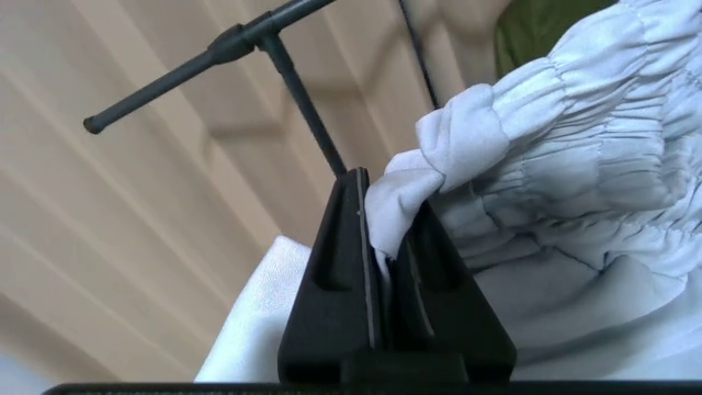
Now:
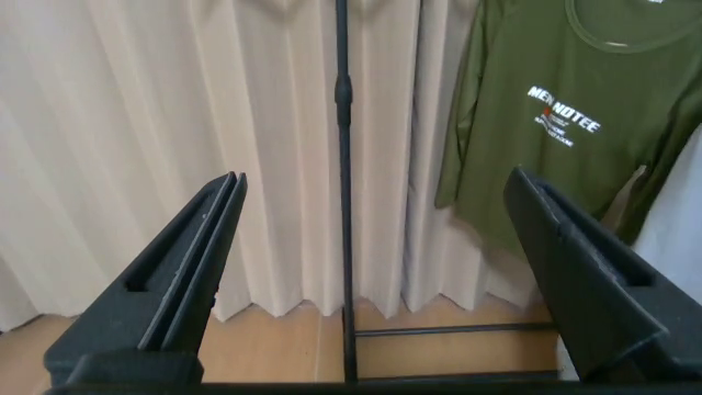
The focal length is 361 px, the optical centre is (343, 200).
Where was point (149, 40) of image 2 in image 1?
[169, 198]
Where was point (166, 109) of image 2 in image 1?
[209, 249]
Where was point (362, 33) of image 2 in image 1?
[368, 109]
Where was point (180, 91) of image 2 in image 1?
[215, 228]
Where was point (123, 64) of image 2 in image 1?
[157, 225]
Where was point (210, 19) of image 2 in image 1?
[211, 161]
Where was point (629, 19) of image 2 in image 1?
out of view
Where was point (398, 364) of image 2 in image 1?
out of view
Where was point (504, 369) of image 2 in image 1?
out of view
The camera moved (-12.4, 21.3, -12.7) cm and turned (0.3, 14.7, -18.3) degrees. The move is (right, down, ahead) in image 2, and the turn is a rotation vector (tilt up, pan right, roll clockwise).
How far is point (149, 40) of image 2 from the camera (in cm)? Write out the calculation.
Match in image 1: (169, 198)
Lens distortion: small
Without the rotation = (169, 198) rotated by (-0.3, -14.7, 18.3) degrees = (49, 119)
Shift in x = 49 - 149 = -100 px
Pixels from centre = 49 - 343 = -294 px
Depth = (focal length · move right - pixels from centre · move ahead) / shift = (361 · (-12.4) - (-294) · (-12.7)) / (-100) = (-4476.4 - 3733.8) / (-100) = -8210.2 / (-100) = 82.1 cm
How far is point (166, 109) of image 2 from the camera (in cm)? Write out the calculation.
Match in image 1: (209, 249)
Lens distortion: small
Without the rotation = (209, 249) rotated by (-0.3, -14.7, 18.3) degrees = (80, 191)
Shift in x = 80 - 166 = -86 px
Pixels from centre = 80 - 343 = -263 px
Depth = (focal length · move right - pixels from centre · move ahead) / shift = (361 · (-12.4) - (-263) · (-12.7)) / (-86) = (-4476.4 - 3340.1) / (-86) = -7816.5 / (-86) = 90.9 cm
